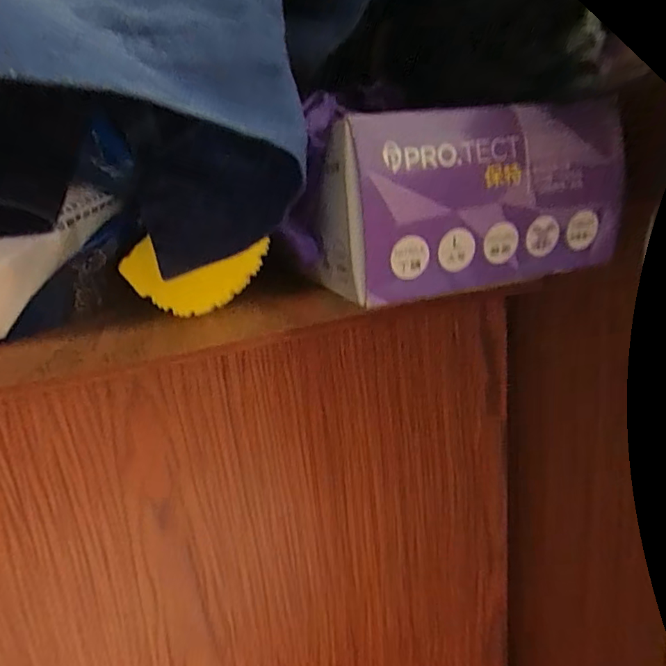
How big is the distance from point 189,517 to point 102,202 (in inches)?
6.31

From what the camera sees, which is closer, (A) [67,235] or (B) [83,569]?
(A) [67,235]

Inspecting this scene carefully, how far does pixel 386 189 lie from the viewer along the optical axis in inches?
7.36

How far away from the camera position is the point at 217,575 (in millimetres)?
281

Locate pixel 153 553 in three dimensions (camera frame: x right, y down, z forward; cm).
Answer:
(-9.2, 11.2, 26.4)

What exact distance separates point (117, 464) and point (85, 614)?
8.1 cm

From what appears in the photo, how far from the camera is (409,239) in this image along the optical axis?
194 millimetres

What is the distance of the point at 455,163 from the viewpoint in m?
0.194

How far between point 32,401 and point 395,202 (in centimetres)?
17.1

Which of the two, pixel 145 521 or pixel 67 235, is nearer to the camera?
pixel 67 235

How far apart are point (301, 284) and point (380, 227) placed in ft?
0.199

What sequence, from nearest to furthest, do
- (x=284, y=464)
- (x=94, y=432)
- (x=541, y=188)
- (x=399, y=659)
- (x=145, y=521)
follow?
(x=541, y=188)
(x=94, y=432)
(x=145, y=521)
(x=284, y=464)
(x=399, y=659)

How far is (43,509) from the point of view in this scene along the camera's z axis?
0.239 metres

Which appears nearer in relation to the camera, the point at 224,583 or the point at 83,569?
the point at 83,569

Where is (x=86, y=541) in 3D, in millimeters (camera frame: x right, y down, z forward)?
(-119, 101, 250)

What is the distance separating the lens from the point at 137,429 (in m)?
0.239

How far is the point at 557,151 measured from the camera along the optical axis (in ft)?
0.675

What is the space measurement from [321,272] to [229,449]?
0.341 ft

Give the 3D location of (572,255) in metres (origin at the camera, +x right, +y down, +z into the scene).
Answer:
(0.104, -0.034, 0.224)

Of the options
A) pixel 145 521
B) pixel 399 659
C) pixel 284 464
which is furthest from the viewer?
pixel 399 659

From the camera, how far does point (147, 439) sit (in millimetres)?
243

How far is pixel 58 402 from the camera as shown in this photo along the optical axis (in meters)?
0.222

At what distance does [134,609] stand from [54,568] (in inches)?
1.84
